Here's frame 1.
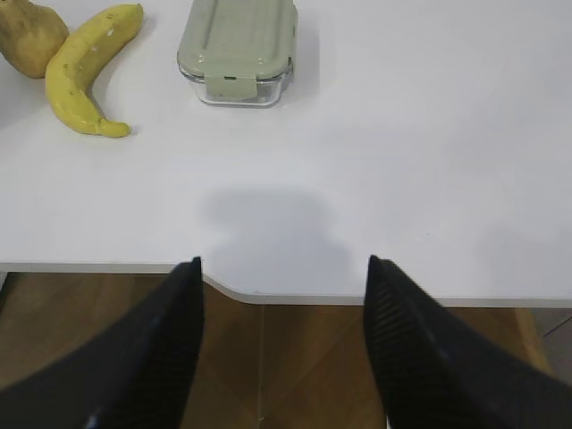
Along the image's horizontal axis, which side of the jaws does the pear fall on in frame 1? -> left
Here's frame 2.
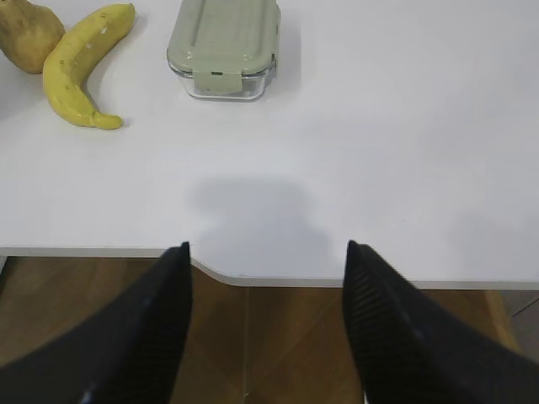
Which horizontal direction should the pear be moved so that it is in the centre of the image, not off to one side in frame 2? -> right
